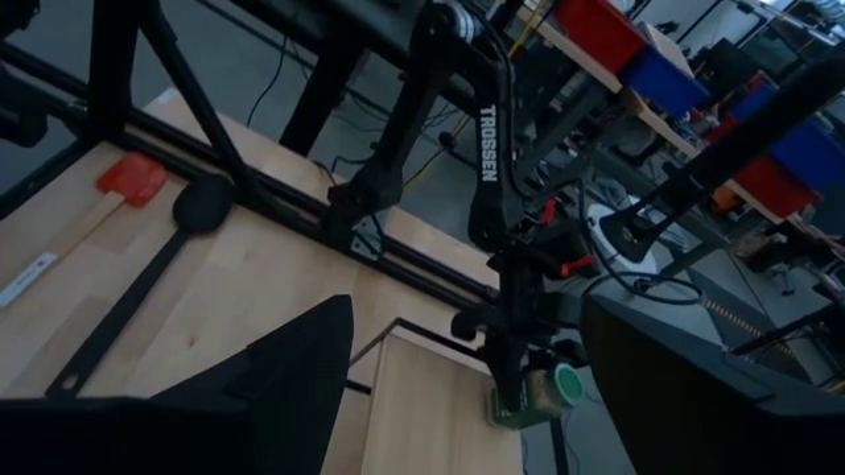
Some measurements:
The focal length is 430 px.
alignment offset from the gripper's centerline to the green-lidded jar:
4.5 inches right, 9.3 inches down
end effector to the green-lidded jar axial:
10.1 inches
